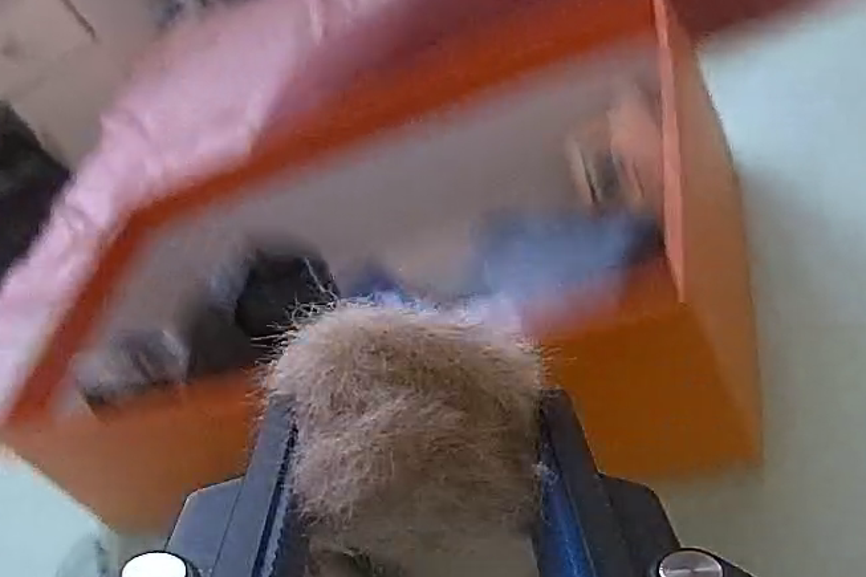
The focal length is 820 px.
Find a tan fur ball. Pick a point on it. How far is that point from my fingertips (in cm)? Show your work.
Where the fingertips would meet: pixel (420, 429), depth ≈ 12.9 cm
Tan fur ball: pixel (418, 409), depth ≈ 9.9 cm
Ahead = object depth − fingertip depth = 9.9 − 12.9 = -3.0 cm
Right of the fingertips ≈ -0.1 cm
Down from the fingertips ≈ -1.1 cm
Total distance = √(ahead² + right² + down²) = √((-3.0)² + (-0.1)² + (-1.1)²) = 3.2 cm
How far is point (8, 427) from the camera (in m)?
0.250
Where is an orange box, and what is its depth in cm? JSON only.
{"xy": [662, 368], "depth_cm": 15.0}
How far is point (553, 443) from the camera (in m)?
0.098
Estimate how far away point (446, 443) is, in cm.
9.6
